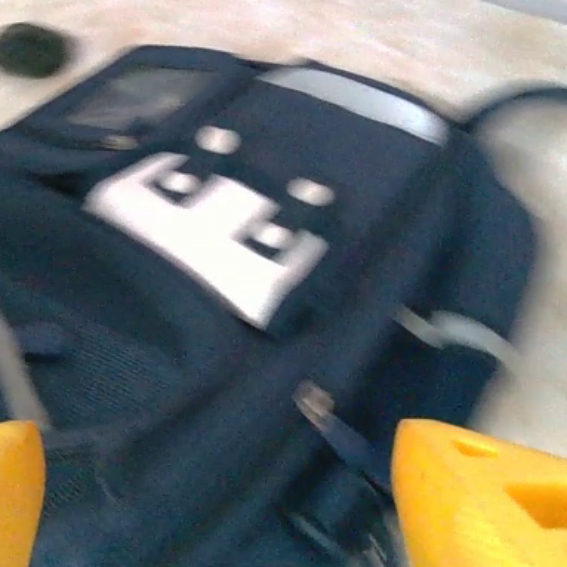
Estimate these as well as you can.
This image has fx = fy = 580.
Would the hand remain short of the backpack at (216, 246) following a 300 millimetres forward move along its axis? Answer: No.
